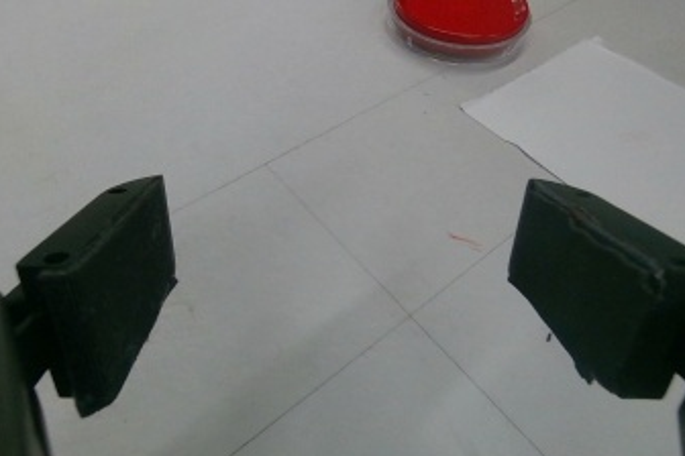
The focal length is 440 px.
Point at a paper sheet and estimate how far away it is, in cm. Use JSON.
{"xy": [618, 131], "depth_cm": 21.4}
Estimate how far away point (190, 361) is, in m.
0.148
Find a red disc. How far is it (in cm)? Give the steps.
Pixel: (478, 23)
Edges: (404, 22), (527, 22)
Size in the image = 527 - 404 = 123 px
Physical size ≈ 6.8 cm
Depth = focal length × physical size / size in the image = 440 × 6.8 / 123 = 24.3 cm
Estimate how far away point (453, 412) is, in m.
0.141
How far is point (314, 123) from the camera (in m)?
0.214
